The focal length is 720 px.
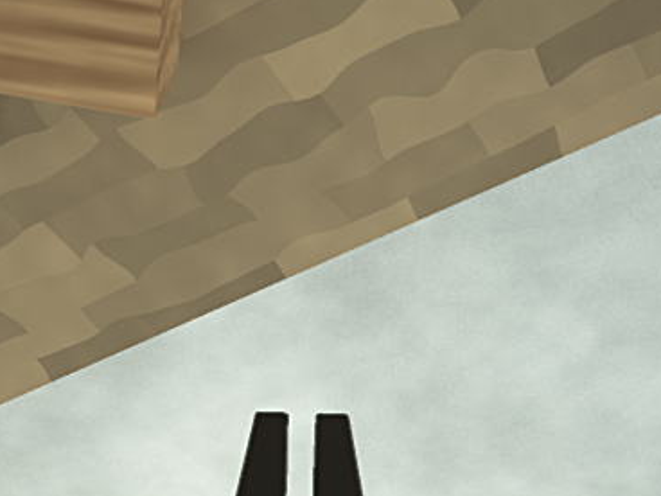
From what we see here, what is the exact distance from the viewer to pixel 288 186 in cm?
20.8

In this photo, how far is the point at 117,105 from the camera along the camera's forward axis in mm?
160

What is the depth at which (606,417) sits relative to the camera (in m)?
0.27

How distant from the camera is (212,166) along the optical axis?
0.669 ft

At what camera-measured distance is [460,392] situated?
0.853ft

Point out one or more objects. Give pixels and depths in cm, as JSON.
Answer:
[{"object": "block", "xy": [70, 4], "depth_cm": 14.7}]

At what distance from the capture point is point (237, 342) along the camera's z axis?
24.6cm

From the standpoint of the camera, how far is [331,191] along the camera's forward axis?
0.685 feet

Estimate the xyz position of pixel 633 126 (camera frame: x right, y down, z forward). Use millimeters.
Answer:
(84, -34, 200)

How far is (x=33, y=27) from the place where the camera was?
0.15 m
